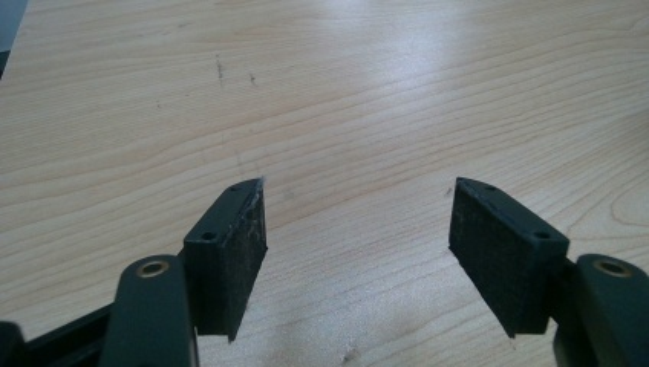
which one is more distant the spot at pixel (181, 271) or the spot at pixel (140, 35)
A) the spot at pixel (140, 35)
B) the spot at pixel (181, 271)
A
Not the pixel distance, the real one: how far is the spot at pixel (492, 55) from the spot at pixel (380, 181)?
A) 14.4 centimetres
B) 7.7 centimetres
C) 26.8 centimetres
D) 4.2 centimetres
A
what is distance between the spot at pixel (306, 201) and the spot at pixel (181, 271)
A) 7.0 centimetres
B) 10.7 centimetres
B
